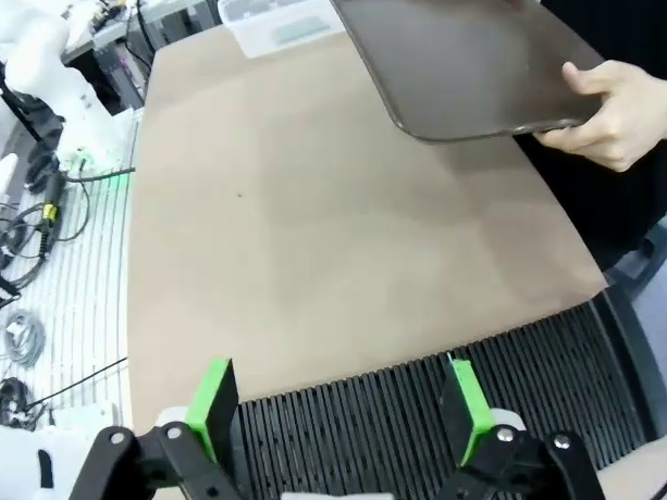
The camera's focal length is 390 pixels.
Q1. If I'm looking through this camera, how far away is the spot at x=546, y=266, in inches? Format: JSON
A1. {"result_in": 17}

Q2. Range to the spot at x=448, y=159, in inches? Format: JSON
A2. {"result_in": 21}

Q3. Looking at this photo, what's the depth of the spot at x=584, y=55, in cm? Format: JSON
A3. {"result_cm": 34}

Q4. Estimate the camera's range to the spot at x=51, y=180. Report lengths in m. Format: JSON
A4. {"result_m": 0.81}

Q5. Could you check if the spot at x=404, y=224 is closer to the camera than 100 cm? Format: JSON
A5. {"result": true}

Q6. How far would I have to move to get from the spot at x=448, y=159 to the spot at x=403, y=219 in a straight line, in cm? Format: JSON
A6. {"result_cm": 12}

